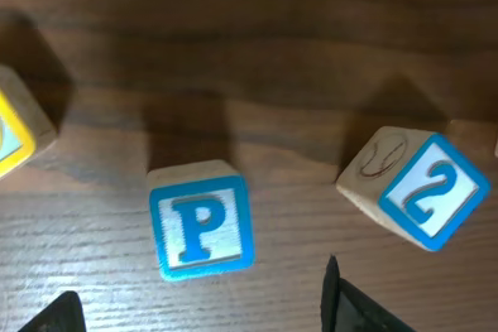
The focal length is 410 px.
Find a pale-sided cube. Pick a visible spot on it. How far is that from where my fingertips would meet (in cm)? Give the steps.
Where the fingertips would meet: at (194, 324), depth: about 9.5 cm
Pale-sided cube: at (411, 182), depth: about 12.9 cm
Ahead = object depth - fingertip depth = 12.9 - 9.5 = 3.4 cm
Right of the fingertips: about 6.8 cm
Down from the fingertips: about -3.2 cm
Total distance = sqrt(ahead^2 + right^2 + down^2) = sqrt(3.4^2 + 6.8^2 + (-3.2)^2) = 8.2 cm
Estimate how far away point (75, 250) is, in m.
0.15
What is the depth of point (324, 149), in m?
0.15
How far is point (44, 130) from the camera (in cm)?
12.9
